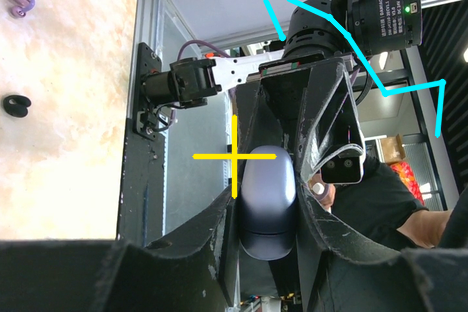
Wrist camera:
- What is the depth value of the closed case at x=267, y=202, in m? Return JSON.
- {"answer_m": 0.119}
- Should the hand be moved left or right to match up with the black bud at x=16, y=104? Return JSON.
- {"answer": "left"}
